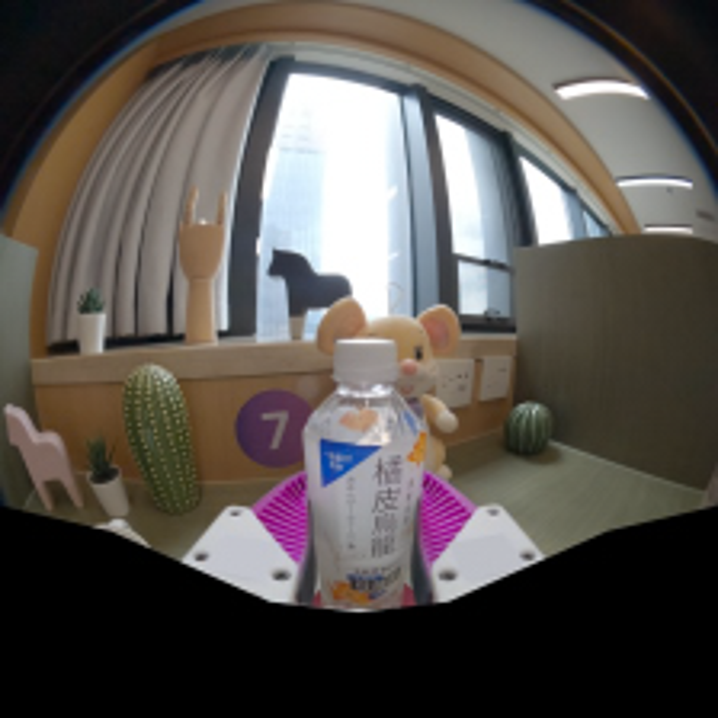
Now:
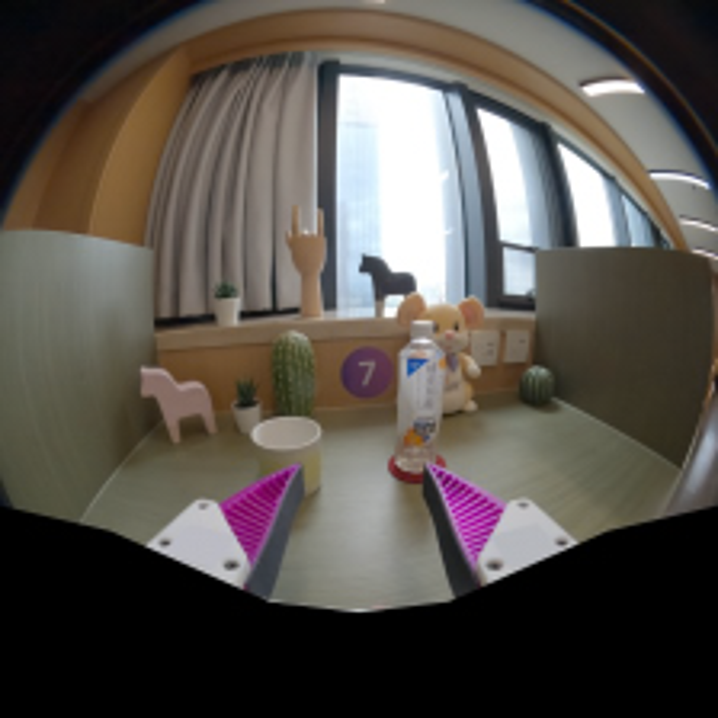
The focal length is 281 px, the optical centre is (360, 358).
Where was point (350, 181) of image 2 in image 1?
[282, 183]
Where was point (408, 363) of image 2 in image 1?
[324, 454]
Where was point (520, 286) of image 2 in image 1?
[477, 307]
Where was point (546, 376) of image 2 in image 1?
[545, 416]
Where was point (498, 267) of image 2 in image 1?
[453, 289]
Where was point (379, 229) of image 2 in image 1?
[312, 239]
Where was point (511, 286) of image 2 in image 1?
[466, 307]
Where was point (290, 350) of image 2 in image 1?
[140, 397]
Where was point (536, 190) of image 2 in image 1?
[494, 202]
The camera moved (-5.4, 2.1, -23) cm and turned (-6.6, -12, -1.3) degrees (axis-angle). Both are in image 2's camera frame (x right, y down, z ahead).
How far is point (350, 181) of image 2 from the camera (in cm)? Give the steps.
Same point in image 1: (282, 183)
Lens distortion: too large to triangulate
Estimated depth ≈ 106.9 cm
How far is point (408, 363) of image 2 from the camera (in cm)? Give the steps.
Same point in image 1: (324, 454)
Lens distortion: small
Without the rotation = (324, 454) rotated by (6.6, 12, 1.3) degrees = (382, 418)
Disparity in y = 418 - 363 = 55 px
Pixels from centre = 418 - 358 = 60 px
Depth = (focal length * move down - pixels from centre * move ahead) / disparity = (281 * 2.1 - 60 * (-23)) / 55 = (590.1 - (-1380)) / 55 = 1970.1 / 55 = 35.8 cm
